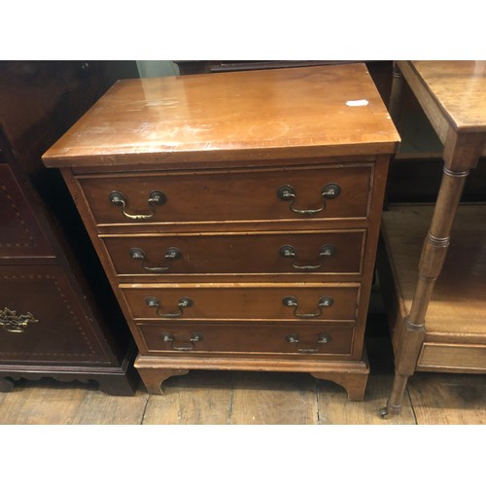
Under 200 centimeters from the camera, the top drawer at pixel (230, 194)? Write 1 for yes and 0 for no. 1
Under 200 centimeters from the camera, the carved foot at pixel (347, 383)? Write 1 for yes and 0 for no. 1
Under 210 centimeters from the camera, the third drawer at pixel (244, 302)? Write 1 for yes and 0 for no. 1
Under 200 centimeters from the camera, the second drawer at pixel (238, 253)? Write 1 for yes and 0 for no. 1
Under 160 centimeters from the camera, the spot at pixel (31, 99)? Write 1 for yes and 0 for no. 1
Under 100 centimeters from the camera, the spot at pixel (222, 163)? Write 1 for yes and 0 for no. 1
